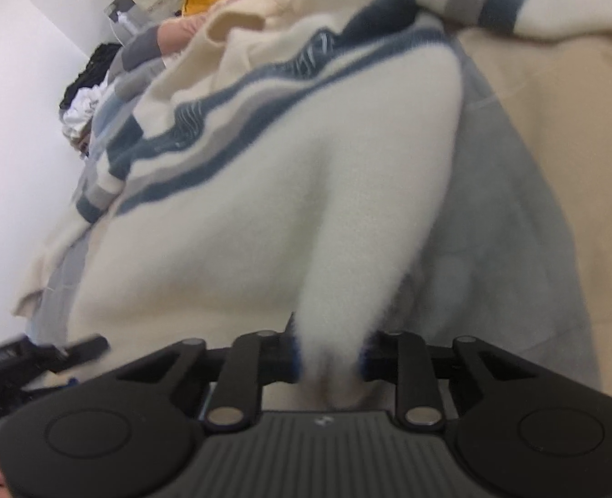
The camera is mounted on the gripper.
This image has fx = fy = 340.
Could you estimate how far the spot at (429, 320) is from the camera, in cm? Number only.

16.5

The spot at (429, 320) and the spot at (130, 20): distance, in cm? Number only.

160.2

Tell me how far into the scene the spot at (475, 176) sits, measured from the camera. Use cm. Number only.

18.4

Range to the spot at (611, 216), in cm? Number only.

12.4

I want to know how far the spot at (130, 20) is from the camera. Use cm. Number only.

106.3

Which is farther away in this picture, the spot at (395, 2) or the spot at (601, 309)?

spot at (395, 2)

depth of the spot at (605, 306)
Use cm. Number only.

11.3

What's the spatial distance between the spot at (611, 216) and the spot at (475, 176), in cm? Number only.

8.9

